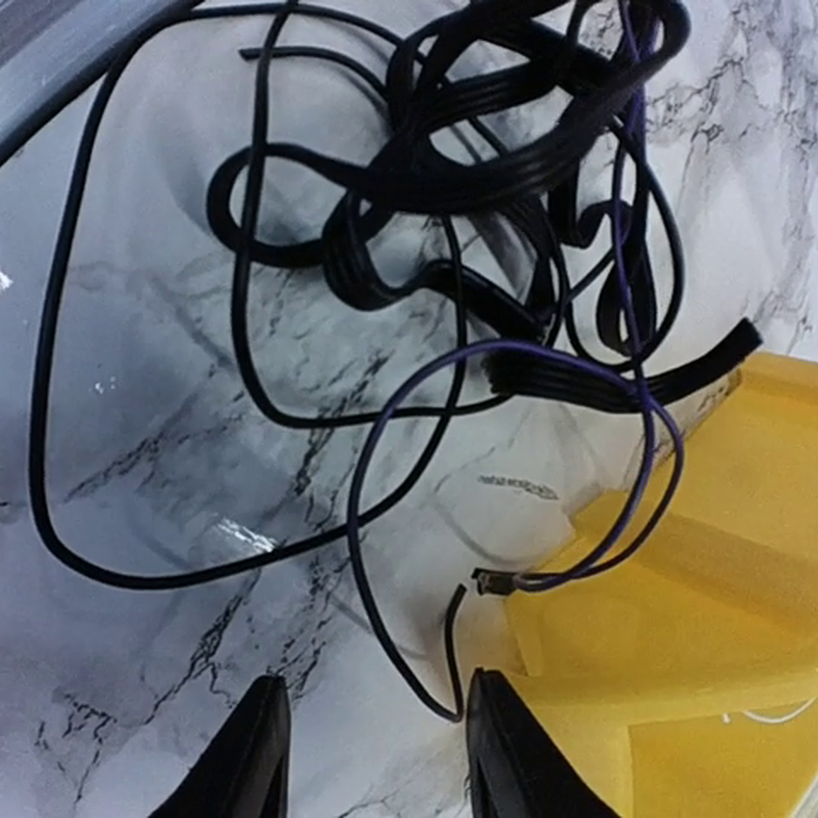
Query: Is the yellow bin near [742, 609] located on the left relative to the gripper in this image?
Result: no
